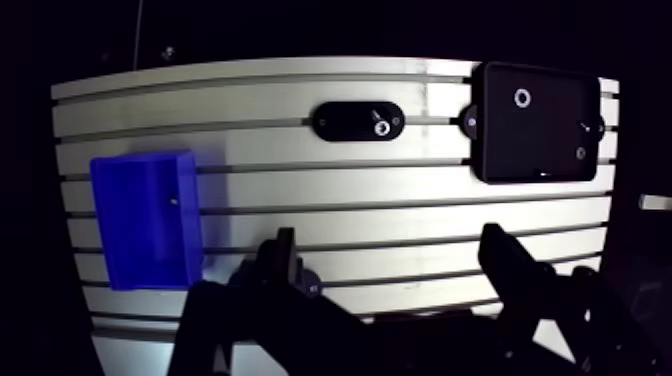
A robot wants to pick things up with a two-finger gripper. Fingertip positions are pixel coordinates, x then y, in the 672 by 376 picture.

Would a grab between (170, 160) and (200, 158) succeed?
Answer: No

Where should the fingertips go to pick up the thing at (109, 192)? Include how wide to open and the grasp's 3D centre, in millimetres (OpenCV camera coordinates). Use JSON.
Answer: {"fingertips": [[174, 205], [204, 204]], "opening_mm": 34, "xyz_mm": [-140, 14, 391]}

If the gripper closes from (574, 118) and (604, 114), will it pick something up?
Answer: Yes

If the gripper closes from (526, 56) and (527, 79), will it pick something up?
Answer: Yes

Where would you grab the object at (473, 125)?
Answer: [[538, 189], [541, 159]]

